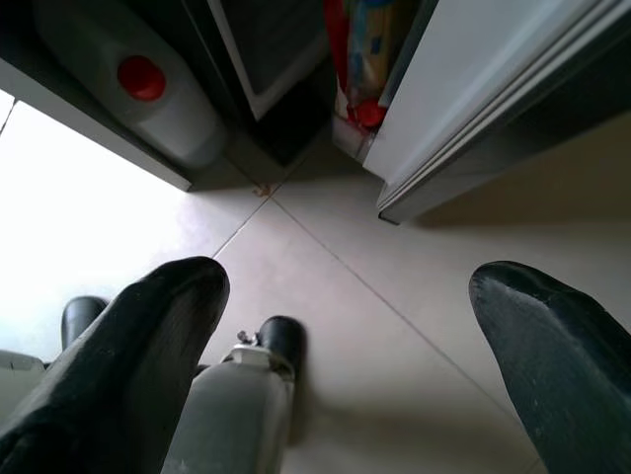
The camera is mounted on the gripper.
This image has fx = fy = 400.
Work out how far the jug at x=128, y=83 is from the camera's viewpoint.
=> About 408mm
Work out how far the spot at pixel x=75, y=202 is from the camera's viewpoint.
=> About 646mm
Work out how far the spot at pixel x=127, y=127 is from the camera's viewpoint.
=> About 447mm
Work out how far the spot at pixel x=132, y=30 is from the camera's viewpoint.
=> About 421mm
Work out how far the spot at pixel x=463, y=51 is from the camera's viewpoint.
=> About 227mm
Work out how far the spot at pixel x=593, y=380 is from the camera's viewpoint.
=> About 62mm
